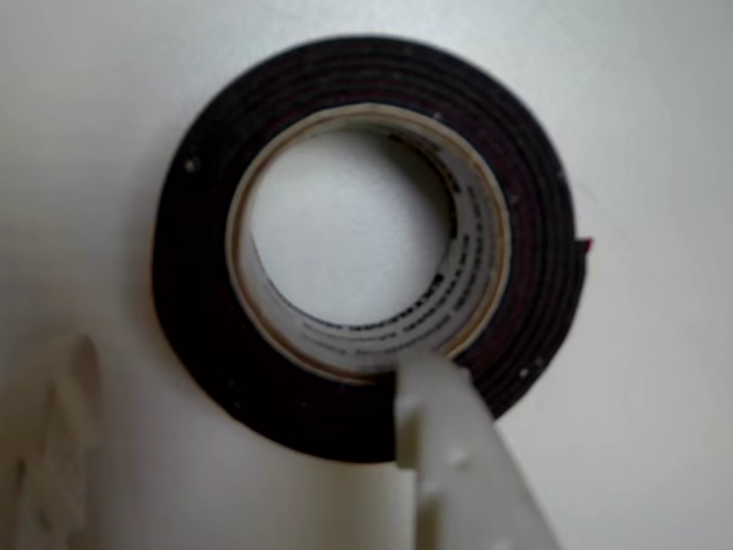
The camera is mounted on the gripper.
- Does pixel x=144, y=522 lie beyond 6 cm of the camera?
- Yes
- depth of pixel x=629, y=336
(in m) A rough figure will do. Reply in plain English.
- From where the picture was taken, pixel x=629, y=336 is about 0.15 m away.
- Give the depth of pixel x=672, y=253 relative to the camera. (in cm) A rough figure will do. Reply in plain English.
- The distance between the lens and pixel x=672, y=253 is 15 cm.
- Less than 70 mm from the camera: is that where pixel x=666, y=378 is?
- No
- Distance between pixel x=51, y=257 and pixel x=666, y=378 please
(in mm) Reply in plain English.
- From pixel x=51, y=257 to pixel x=666, y=378 it is 254 mm.
